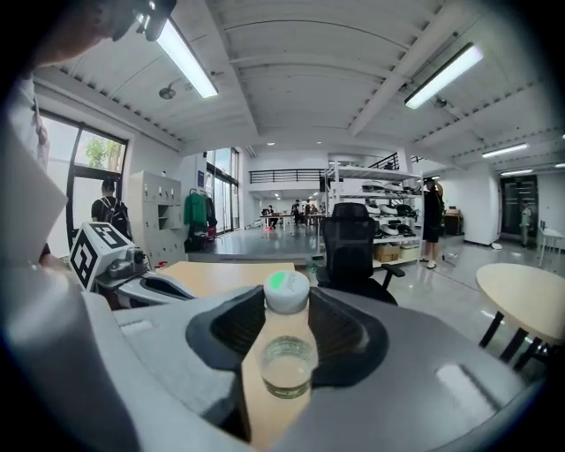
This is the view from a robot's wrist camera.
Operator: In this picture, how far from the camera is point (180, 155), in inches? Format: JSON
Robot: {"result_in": 96.0}
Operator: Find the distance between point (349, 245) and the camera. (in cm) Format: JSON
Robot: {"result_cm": 107.3}
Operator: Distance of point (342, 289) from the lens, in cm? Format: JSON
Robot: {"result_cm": 94.2}
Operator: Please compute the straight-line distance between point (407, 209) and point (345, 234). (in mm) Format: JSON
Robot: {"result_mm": 1950}
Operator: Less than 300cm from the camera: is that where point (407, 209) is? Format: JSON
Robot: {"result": true}
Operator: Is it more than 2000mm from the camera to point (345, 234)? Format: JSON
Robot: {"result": false}
